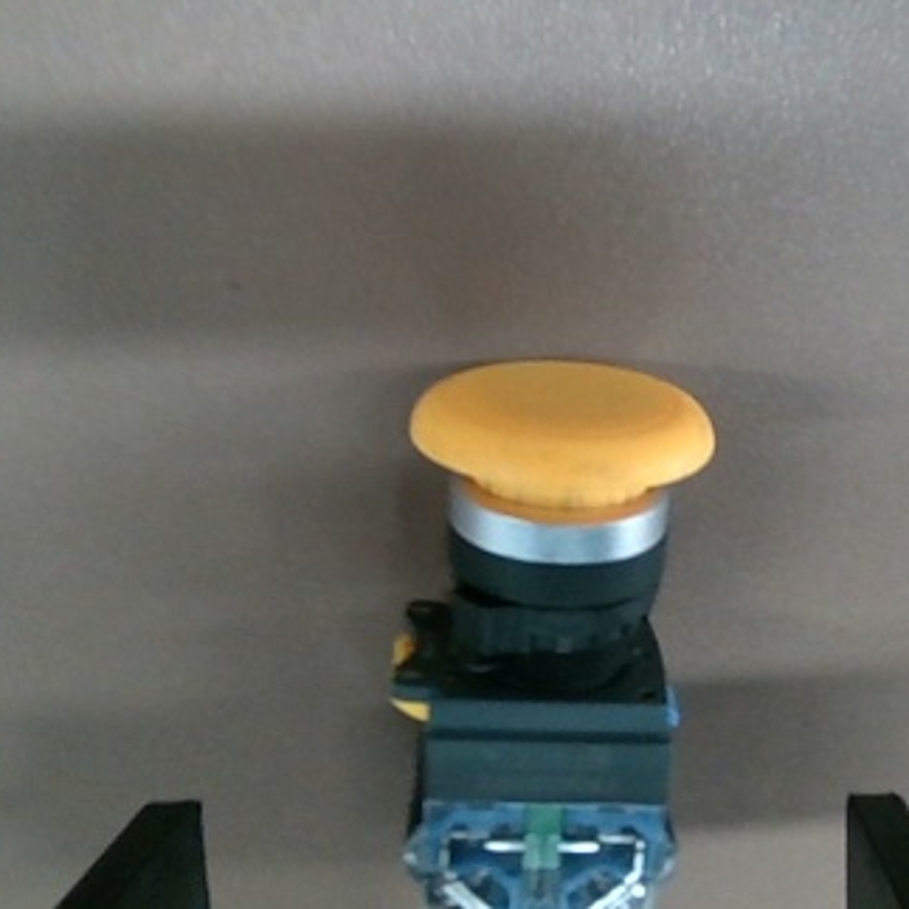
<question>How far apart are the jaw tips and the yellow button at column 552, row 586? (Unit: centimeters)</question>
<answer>around 4.3 centimeters</answer>
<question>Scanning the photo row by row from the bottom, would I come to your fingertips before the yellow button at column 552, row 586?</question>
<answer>yes</answer>
